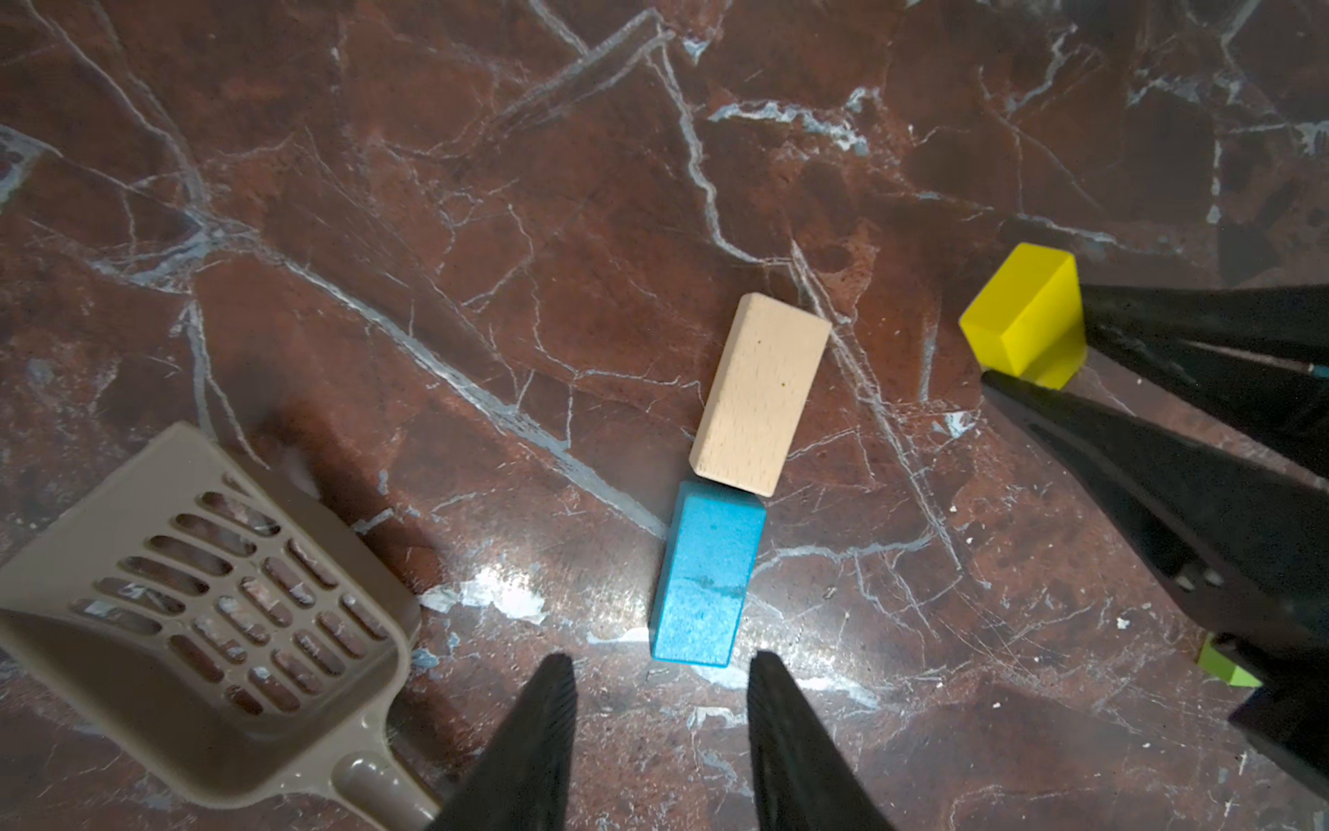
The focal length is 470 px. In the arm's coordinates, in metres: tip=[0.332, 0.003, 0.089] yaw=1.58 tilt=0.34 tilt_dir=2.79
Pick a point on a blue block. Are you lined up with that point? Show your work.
Blue block: pixel (717, 514)
Where the gripper would land: (636, 525)
Offset right in the picture ~ 0.027 m
Offset up in the picture ~ 0.008 m
Picture right, in the arm's axes = (cos(yaw), sin(yaw)) = (cos(1.58), sin(1.58)) = (-0.009, 1.000)
Picture up, in the arm's axes = (-sin(yaw), cos(yaw)) = (-1.000, -0.009)
Move = offset right * picture right + offset up * picture up = 0.027 * (-0.009, 1.000) + 0.008 * (-1.000, -0.009) = (-0.008, 0.027) m
Goal = tip + move = (0.332, 0.003) + (-0.008, 0.027) = (0.324, 0.030) m
Length of the move = sqrt((-0.008)**2 + 0.027**2) = 0.028 m
Lined up (within 0.02 m)? 0.028 >= 0.02, so no
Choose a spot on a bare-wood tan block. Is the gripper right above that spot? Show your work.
Bare-wood tan block: pixel (777, 336)
Where the gripper would land: (636, 525)
Offset right in the picture ~ 0.046 m
Offset up in the picture ~ 0.064 m
Picture right, in the arm's axes = (cos(yaw), sin(yaw)) = (cos(1.58), sin(1.58)) = (-0.009, 1.000)
Picture up, in the arm's axes = (-sin(yaw), cos(yaw)) = (-1.000, -0.009)
Move = offset right * picture right + offset up * picture up = 0.046 * (-0.009, 1.000) + 0.064 * (-1.000, -0.009) = (-0.064, 0.045) m
Goal = tip + move = (0.332, 0.003) + (-0.064, 0.045) = (0.268, 0.048) m
Length of the move = sqrt((-0.064)**2 + 0.045**2) = 0.078 m
Lined up (within 0.02 m)? 0.078 >= 0.02, so no
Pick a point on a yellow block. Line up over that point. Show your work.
Yellow block: pixel (1022, 324)
Where the gripper would land: (636, 525)
Offset right in the picture ~ 0.096 m
Offset up in the picture ~ 0.066 m
Picture right, in the arm's axes = (cos(yaw), sin(yaw)) = (cos(1.58), sin(1.58)) = (-0.009, 1.000)
Picture up, in the arm's axes = (-sin(yaw), cos(yaw)) = (-1.000, -0.009)
Move = offset right * picture right + offset up * picture up = 0.096 * (-0.009, 1.000) + 0.066 * (-1.000, -0.009) = (-0.067, 0.095) m
Goal = tip + move = (0.332, 0.003) + (-0.067, 0.095) = (0.265, 0.098) m
Length of the move = sqrt((-0.067)**2 + 0.095**2) = 0.116 m
Lined up before moving (within 0.02 m)? 0.116 >= 0.02, so no
